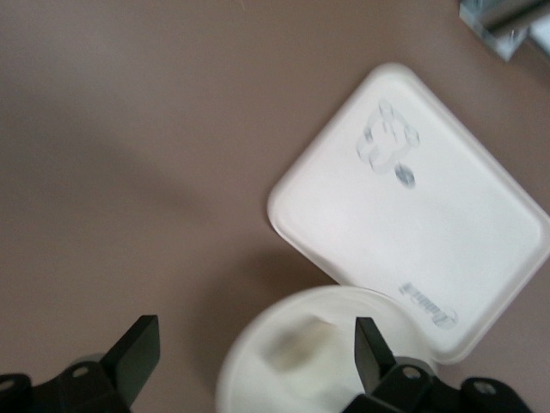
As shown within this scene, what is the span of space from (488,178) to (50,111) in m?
0.464

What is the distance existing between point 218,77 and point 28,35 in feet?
0.559

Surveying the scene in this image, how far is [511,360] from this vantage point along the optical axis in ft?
1.371

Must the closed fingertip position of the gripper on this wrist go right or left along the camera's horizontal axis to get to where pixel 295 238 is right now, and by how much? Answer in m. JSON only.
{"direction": "right", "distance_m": 0.029}

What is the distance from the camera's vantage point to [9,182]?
12.19 inches

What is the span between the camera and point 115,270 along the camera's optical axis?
13.11 inches

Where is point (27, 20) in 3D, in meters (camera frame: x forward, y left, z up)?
(0.296, 0.224, 0.169)

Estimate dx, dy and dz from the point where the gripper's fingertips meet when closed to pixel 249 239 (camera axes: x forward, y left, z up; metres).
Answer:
(0.185, 0.019, 0.032)

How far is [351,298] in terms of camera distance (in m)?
0.360

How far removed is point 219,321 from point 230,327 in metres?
0.014

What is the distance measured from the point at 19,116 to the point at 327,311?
35.5 centimetres

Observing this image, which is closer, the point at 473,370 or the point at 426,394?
the point at 426,394

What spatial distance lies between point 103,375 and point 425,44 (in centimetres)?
39.9

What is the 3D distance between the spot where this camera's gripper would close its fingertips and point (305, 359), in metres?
0.213

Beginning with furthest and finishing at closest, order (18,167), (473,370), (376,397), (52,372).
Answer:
(473,370)
(52,372)
(18,167)
(376,397)

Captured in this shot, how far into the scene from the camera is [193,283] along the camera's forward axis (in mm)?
346

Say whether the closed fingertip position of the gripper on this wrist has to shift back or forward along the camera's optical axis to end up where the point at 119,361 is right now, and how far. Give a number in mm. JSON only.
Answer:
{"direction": "back", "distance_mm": 49}

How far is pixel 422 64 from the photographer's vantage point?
1.163ft

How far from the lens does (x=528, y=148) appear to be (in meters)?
0.385

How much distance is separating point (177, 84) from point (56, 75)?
109 millimetres

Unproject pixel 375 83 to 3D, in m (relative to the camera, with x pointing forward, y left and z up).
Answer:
(0.347, -0.102, 0.132)

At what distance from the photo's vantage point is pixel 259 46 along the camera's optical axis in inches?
12.90

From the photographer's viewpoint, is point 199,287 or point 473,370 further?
point 473,370

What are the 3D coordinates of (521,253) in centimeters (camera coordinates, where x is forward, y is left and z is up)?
(40.0, -29.5, -5.2)

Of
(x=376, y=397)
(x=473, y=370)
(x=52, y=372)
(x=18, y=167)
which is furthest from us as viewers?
(x=473, y=370)

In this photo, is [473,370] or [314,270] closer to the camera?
[314,270]

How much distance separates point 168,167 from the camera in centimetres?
32.9
